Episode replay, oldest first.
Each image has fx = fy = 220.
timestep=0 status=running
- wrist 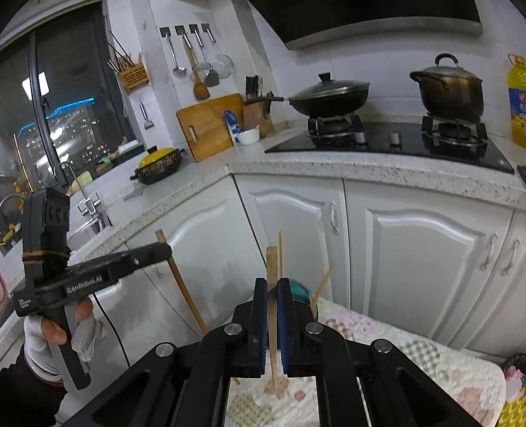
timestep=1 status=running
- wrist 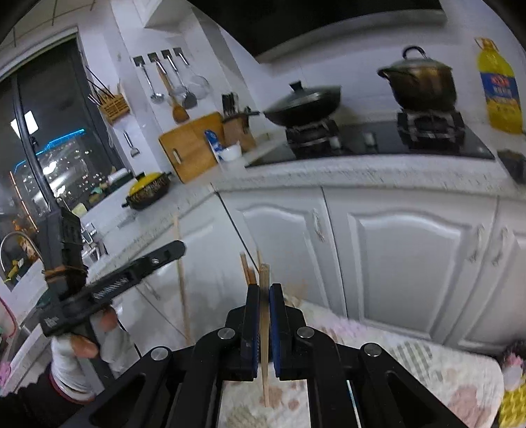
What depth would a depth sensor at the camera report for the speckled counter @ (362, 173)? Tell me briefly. Estimated at 40.9 cm.
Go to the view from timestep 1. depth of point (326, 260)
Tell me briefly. Its depth is about 67.2 cm.
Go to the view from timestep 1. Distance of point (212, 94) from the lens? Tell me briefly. 108.3 cm from the camera.
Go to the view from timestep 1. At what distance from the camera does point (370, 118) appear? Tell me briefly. Depth: 79.6 cm.
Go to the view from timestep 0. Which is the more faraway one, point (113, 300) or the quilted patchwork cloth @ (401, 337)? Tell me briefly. Point (113, 300) lies farther out.
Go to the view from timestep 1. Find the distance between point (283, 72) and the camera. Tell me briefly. That's 91.8 cm.
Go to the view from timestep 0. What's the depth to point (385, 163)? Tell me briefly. 41.1 cm, roughly.
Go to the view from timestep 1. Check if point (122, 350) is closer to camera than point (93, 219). Yes
